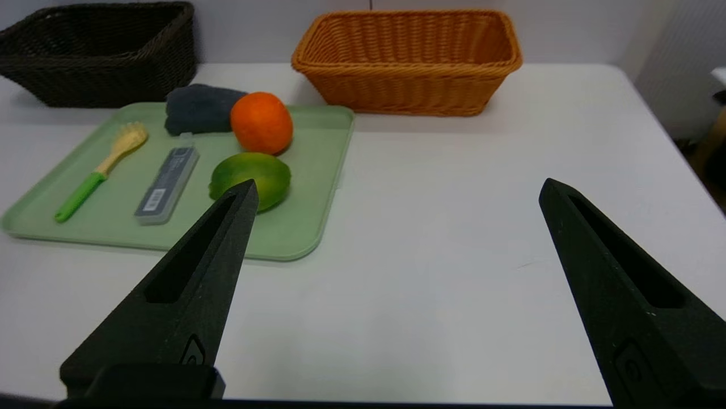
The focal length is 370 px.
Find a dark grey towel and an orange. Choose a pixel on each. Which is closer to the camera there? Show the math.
Dark grey towel: pixel (200, 104), depth ≈ 48.9 cm
Orange: pixel (261, 120), depth ≈ 42.4 cm
Comparison: 42.4 < 48.9
Closer: orange
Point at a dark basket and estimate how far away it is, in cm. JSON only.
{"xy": [119, 71], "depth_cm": 51.5}
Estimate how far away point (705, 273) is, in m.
0.322
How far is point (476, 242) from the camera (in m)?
0.362
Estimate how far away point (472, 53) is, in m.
0.571
